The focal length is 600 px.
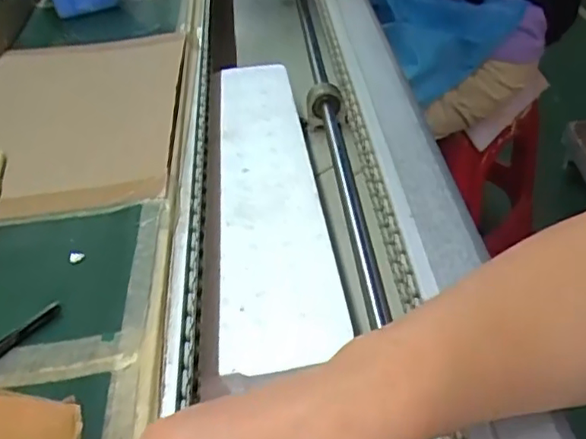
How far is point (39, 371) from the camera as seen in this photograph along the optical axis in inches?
12.96

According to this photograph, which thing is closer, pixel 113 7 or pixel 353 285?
pixel 353 285

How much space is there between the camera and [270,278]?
448mm

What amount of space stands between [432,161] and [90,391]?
270mm

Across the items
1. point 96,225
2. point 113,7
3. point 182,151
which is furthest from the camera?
point 113,7

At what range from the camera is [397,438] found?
211mm

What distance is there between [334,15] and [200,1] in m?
0.192

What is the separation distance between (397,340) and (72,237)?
26.2cm

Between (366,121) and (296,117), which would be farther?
(296,117)

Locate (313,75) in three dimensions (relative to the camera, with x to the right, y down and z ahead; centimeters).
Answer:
(2.7, -18.8, 78.4)

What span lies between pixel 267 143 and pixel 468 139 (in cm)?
54.0

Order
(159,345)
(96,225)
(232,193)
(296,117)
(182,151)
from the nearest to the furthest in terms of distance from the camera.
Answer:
(159,345) < (96,225) < (182,151) < (232,193) < (296,117)

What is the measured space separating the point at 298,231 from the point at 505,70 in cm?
58.1

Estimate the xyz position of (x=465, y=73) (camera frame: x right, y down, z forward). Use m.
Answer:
(0.256, -0.217, 0.882)

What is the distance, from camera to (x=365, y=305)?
0.464 meters

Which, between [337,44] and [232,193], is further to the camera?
[337,44]

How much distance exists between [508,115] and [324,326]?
28.06 inches

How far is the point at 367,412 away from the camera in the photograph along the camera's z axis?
208 millimetres

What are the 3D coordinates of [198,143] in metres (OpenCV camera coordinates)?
(-0.079, -0.065, 0.514)

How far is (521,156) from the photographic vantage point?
134.8 cm

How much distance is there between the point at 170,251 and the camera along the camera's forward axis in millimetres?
400

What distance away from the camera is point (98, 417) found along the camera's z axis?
0.985ft

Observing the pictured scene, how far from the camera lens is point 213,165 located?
552mm
